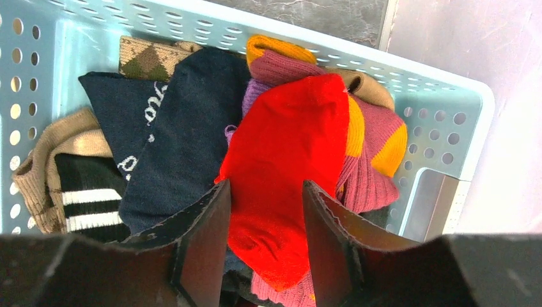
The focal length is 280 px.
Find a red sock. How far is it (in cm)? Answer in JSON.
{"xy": [287, 149], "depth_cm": 14.1}
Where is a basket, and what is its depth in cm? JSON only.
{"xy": [59, 33], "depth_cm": 17.0}
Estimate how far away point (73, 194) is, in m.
0.183
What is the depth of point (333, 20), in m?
0.224
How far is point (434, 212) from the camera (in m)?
0.208
